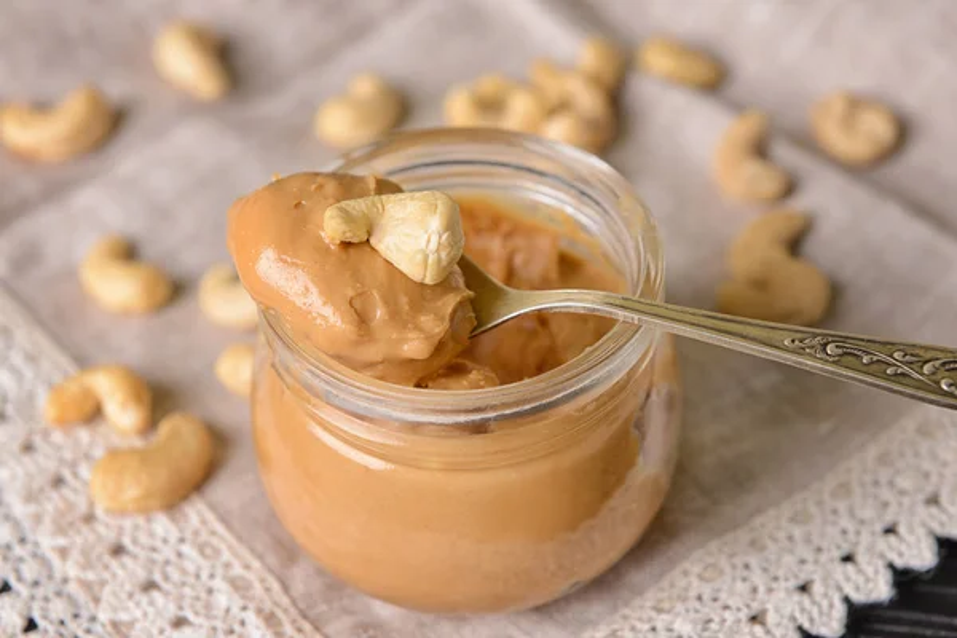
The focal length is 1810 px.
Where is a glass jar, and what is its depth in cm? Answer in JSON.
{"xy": [477, 445], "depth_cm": 31.6}
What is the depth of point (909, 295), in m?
0.42
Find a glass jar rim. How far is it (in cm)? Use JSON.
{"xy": [496, 396], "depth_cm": 31.2}
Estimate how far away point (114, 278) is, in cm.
42.2
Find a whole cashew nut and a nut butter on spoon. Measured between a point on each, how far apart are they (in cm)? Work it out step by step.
Whole cashew nut: pixel (404, 230), depth ≈ 31.1 cm
Nut butter on spoon: pixel (356, 271), depth ≈ 31.4 cm
Difference across the image ≈ 1.1 cm
Depth difference = 31.4 − 31.1 = 0.3 cm
Total distance = √(difference across the image² + depth difference²) = √(1.1² + 0.3²) = 1.1 cm
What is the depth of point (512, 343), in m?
0.34
